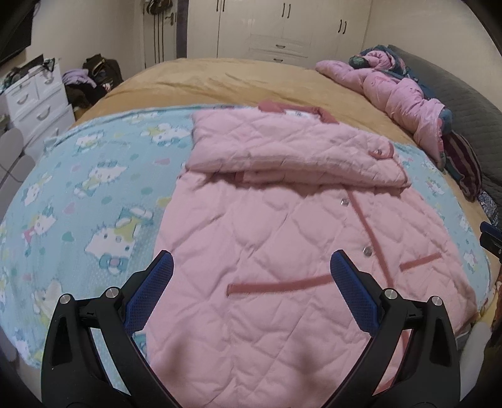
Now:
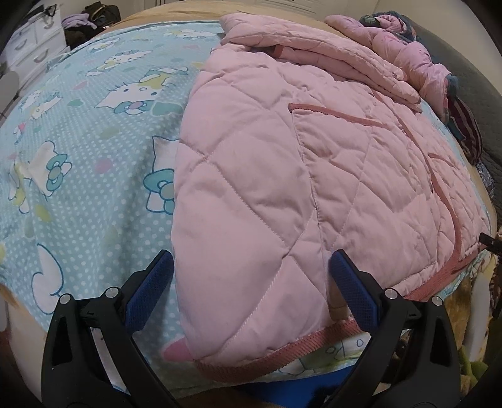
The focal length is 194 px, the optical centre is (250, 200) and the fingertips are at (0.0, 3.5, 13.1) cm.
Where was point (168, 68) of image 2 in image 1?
[137, 207]
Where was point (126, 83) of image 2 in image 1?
[105, 225]
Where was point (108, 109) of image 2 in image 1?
[95, 259]
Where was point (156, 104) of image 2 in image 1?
[129, 264]
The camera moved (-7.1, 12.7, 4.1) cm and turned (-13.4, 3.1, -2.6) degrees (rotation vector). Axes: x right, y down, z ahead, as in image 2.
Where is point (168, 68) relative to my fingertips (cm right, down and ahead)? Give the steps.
Same point in image 1: (137, 207)
Lens distortion: too large to triangulate
Depth ≈ 20.4 cm
Right of the camera ≈ -11.5 cm
Down from the camera ≈ -18.3 cm
From the fingertips = (right, down, depth) − fingertips = (-11.5, -18.3, 20.4) − (0.0, 3.5, 13.1) = (-11.5, -21.8, 7.3) cm
Would the fingertips close on that exact spot? no
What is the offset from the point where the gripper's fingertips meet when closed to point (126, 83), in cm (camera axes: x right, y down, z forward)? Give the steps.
Same point in image 1: (105, 225)
Lens distortion: too large to triangulate
Depth ≈ 17.8 cm
Right of the camera ≈ -16.2 cm
Down from the camera ≈ -15.1 cm
From the fingertips = (right, down, depth) − fingertips = (-16.2, -15.1, 17.8) − (0.0, 3.5, 13.1) = (-16.2, -18.6, 4.7) cm
Would the fingertips close on that exact spot? no
